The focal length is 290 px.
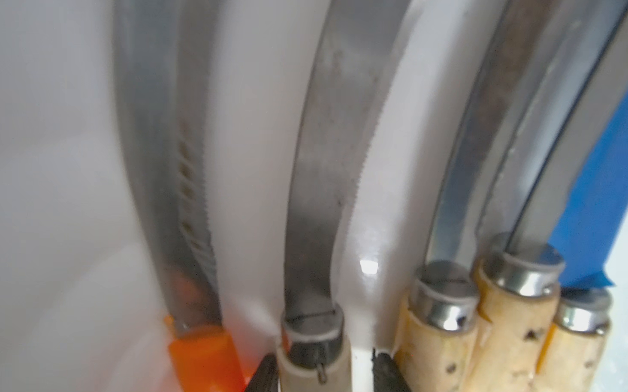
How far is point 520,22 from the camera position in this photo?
60 millimetres

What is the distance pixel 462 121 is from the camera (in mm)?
68

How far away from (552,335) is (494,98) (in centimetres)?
7.7

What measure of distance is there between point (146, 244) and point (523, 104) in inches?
3.53

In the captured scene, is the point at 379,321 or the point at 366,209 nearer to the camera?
the point at 366,209

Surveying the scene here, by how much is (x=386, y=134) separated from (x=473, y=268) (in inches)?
1.71

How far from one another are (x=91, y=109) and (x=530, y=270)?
0.106 metres

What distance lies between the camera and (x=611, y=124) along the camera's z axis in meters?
0.071

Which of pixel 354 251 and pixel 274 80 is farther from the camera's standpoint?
pixel 354 251

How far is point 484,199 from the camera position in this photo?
7.1 centimetres

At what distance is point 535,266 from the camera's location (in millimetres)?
75

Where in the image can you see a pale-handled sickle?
(313,387)

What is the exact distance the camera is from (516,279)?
0.076 meters

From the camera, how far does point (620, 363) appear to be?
0.136m

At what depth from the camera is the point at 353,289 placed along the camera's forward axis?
9.2cm

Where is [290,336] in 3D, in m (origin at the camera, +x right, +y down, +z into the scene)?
(-0.006, 0.034, 0.073)

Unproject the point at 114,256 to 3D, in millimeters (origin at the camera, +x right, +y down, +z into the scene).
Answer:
(-48, 14, 68)
